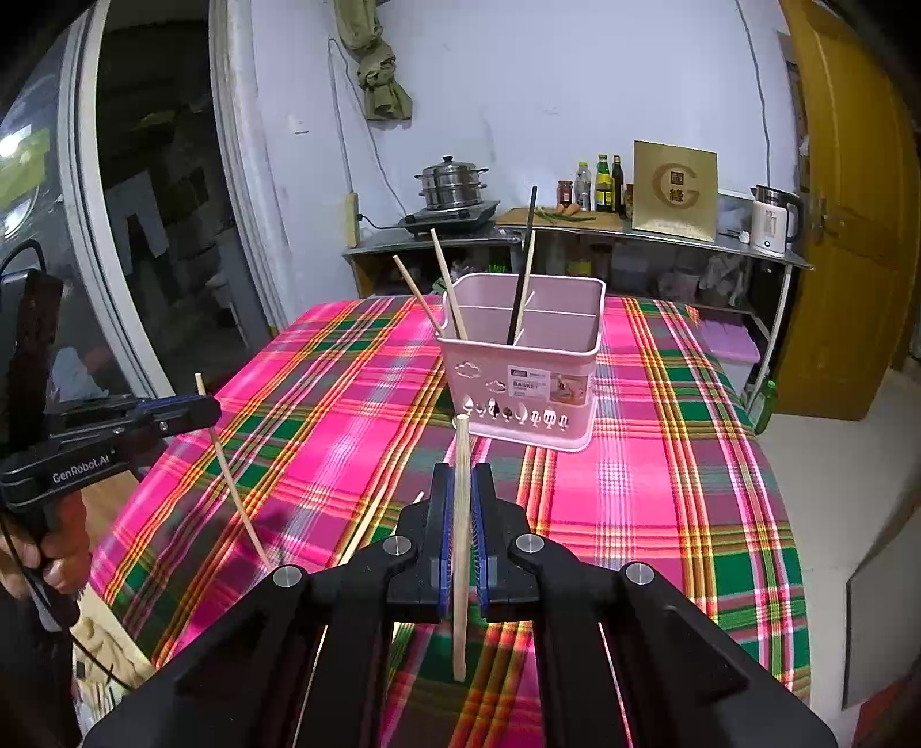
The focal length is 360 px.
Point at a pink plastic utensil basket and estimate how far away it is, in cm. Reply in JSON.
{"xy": [532, 390], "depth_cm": 31.1}
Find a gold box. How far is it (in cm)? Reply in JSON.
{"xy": [673, 178], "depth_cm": 81.1}
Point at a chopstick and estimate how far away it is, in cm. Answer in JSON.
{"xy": [446, 276], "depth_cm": 32.6}
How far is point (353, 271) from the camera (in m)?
1.441
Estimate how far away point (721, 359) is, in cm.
107.2
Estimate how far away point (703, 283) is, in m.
1.200
